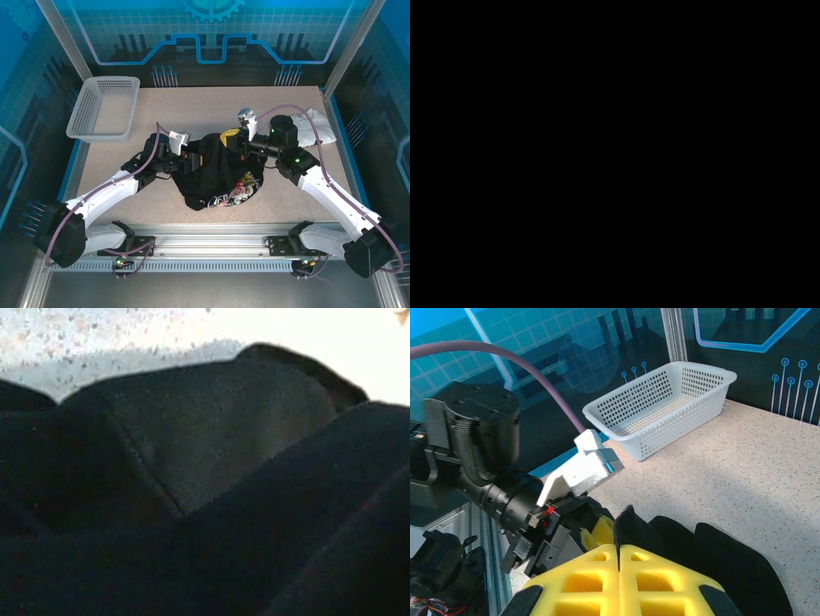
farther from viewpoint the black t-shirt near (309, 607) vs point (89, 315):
point (89, 315)
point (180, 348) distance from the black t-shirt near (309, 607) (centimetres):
28.2
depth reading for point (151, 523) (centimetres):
24.2
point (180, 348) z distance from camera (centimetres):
35.5
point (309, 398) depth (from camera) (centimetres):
29.4
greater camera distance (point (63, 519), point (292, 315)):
point (292, 315)
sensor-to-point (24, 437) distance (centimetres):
23.3
